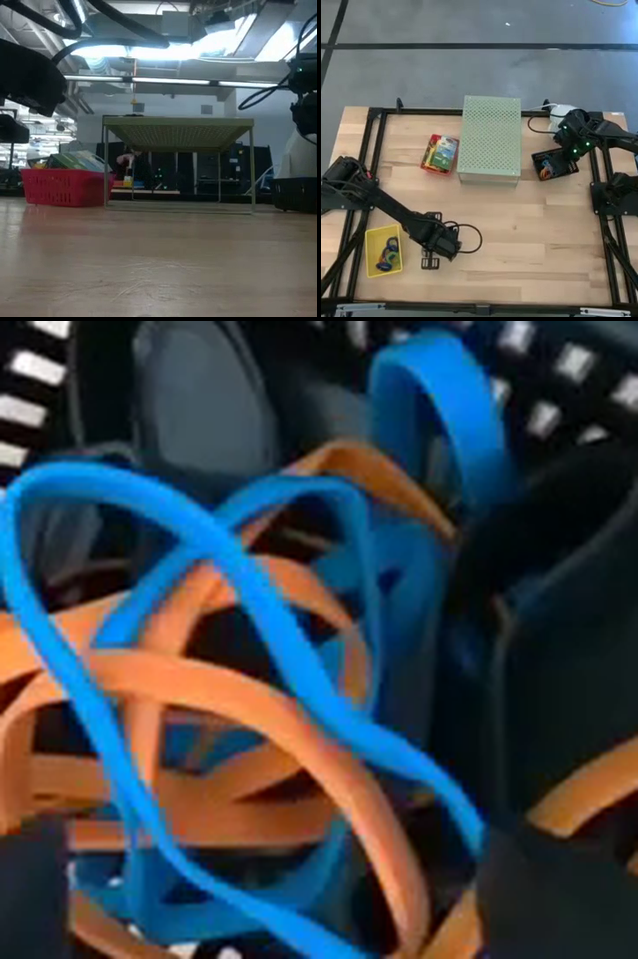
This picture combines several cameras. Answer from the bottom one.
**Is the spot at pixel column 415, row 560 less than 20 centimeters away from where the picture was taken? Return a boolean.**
True

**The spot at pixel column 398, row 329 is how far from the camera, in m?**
Estimated at 0.143 meters.

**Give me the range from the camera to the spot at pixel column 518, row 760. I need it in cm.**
Around 14.1 centimeters.

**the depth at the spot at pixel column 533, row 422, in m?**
Somewhere near 0.148 meters.

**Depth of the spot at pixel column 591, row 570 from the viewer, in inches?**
5.5 inches, roughly.

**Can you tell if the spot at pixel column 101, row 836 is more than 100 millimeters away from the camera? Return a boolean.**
True

